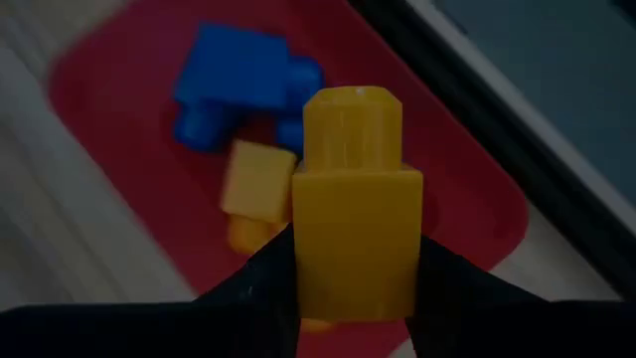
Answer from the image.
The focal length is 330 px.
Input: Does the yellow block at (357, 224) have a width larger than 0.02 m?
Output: yes
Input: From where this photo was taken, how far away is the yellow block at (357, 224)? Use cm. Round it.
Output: 8 cm
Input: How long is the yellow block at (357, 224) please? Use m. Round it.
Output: 0.06 m
